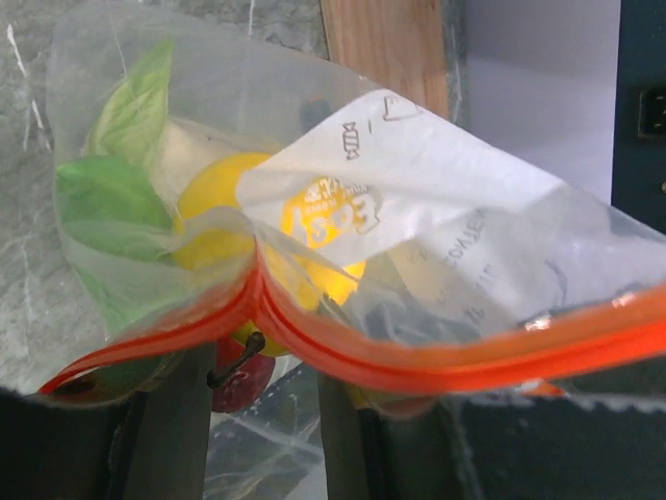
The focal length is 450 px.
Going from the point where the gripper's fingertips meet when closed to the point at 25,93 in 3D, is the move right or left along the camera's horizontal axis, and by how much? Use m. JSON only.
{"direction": "left", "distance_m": 0.159}

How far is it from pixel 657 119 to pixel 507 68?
0.46 metres

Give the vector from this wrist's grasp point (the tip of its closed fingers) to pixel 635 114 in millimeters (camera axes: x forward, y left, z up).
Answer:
(108, -182, 91)

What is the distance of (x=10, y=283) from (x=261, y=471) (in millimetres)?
282

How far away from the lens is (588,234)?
10.5 cm

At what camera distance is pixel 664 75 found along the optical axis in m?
0.24

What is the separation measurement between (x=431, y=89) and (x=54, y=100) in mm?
456

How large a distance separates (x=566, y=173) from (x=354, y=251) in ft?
2.13

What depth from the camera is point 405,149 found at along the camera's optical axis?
120 mm

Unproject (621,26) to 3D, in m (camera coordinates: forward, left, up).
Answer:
(0.248, -0.149, 0.116)

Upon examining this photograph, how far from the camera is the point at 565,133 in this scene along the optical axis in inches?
25.62

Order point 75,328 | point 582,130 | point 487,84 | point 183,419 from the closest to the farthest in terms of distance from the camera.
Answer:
1. point 183,419
2. point 75,328
3. point 582,130
4. point 487,84

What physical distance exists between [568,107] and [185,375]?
2.259 ft

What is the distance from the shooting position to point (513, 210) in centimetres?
11.2

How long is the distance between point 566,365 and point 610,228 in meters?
0.04

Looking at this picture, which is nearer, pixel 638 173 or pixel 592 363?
pixel 592 363

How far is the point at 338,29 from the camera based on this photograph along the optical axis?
1.440 ft

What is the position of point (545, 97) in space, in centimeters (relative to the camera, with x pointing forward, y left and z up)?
(64.8, -29.1, 21.0)

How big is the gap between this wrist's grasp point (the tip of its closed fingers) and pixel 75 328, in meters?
0.20

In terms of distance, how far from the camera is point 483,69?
683mm

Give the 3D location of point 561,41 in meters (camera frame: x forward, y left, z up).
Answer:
(0.614, -0.296, 0.272)

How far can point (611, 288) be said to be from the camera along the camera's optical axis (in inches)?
3.81

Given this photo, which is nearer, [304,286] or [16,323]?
[304,286]

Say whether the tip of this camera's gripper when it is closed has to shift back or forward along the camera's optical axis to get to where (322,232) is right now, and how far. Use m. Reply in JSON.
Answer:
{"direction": "back", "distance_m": 0.028}

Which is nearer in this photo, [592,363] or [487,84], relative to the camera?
[592,363]

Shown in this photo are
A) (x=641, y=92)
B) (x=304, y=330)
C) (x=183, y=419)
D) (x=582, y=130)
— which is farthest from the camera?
(x=582, y=130)

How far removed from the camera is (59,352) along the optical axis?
10.69 inches
